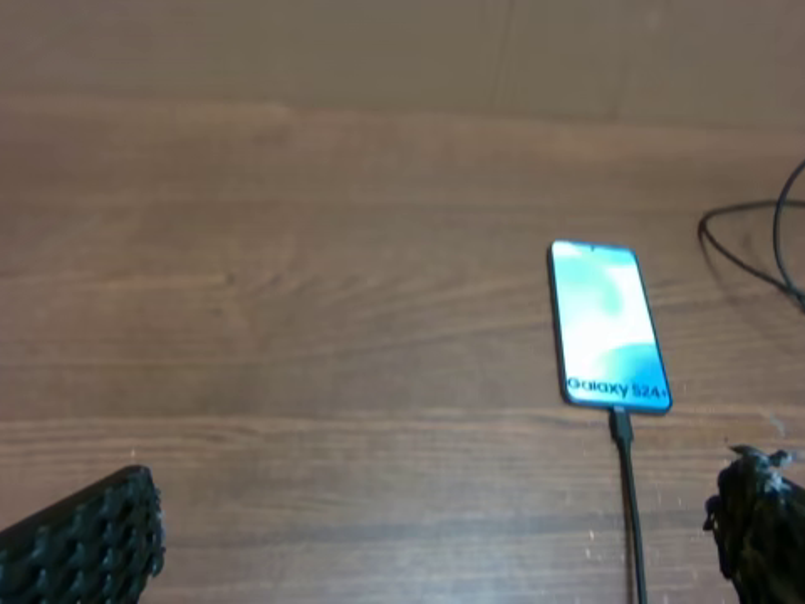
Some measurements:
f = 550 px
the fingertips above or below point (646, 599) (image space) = above
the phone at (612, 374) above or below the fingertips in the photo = above
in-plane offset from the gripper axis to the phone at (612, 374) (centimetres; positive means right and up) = (13.5, -14.3)
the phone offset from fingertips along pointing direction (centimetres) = 25.3
